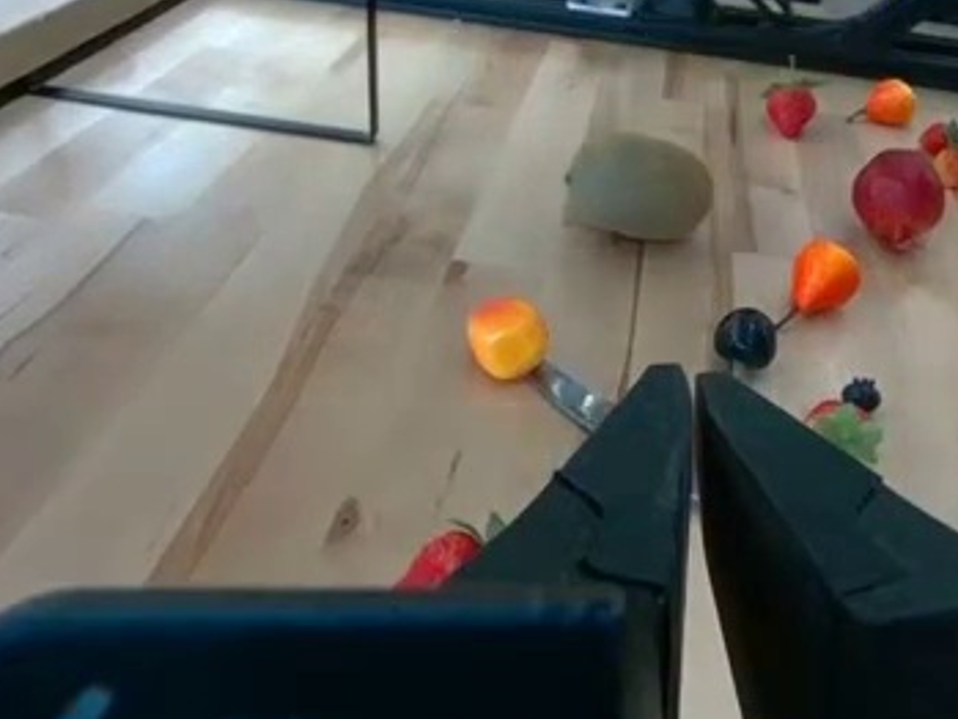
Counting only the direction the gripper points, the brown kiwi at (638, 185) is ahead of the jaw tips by 12.3 inches.
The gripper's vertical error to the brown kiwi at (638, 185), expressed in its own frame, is 2.4 inches down.
